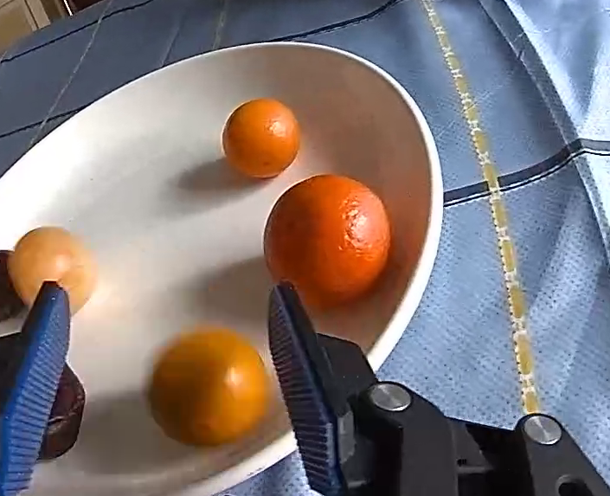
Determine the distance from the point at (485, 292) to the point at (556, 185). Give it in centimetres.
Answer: 5.5 centimetres
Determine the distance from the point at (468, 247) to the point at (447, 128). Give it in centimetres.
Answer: 6.8 centimetres
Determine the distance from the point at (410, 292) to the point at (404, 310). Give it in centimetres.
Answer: 0.6 centimetres
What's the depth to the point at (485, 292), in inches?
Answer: 7.4 inches
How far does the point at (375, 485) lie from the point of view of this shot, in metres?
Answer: 0.074 metres
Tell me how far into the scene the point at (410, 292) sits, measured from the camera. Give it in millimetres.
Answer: 154 millimetres
